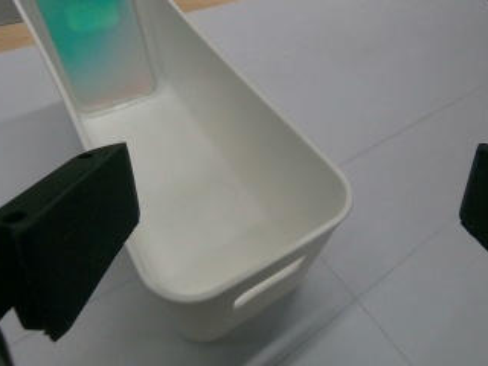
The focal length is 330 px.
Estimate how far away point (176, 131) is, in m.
0.289
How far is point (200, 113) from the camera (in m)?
0.277
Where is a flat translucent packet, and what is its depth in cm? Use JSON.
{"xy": [95, 46], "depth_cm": 28.7}
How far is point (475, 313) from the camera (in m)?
0.221
